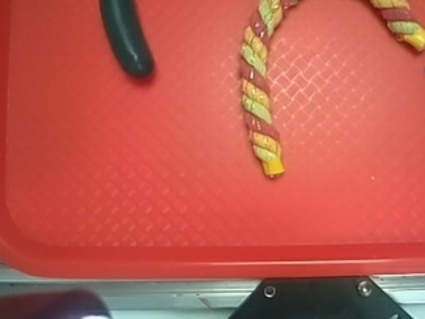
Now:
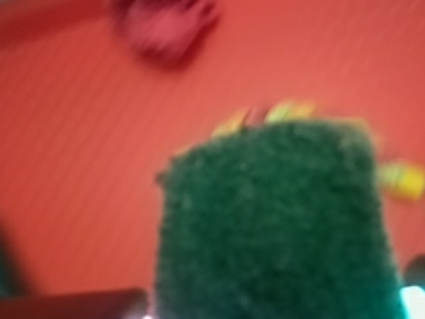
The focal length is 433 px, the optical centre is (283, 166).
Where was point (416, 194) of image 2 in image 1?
[420, 45]
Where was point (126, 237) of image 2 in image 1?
[220, 20]
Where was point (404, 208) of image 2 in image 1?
[410, 53]
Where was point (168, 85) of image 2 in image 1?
out of view
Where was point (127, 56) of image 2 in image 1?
out of view
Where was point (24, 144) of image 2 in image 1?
out of view
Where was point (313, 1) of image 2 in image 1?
out of view
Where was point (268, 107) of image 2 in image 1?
out of view
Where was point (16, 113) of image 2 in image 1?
out of view
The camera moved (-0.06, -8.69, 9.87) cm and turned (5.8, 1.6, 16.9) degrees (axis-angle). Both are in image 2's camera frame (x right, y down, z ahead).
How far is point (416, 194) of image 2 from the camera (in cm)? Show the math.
In image 1: (420, 45)
Lens distortion: small
Corrected for the turn = (420, 45) rotated by (-5.8, -1.6, -16.9) degrees = (370, 60)
Shift in y = 60 - 194 = -134 px
Pixels from centre = 60 - 166 = -106 px
Depth = (focal length * move down - pixels from centre * move ahead) / shift = (433 * (-8.69) - (-106) * 9.87) / (-134) = (-3762.77 - (-1046.22)) / (-134) = -2716.55 / (-134) = 20.3 cm
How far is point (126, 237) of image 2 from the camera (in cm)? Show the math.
In image 1: (220, 20)
Lens distortion: small
Corrected for the turn = (220, 20) rotated by (-5.8, -1.6, -16.9) degrees = (177, 92)
Shift in y = 92 - 237 = -145 px
Pixels from centre = 92 - 166 = -74 px
Depth = (focal length * move down - pixels from centre * move ahead) / shift = (433 * (-8.69) - (-74) * 9.87) / (-145) = (-3762.77 - (-730.38)) / (-145) = -3032.39 / (-145) = 20.9 cm
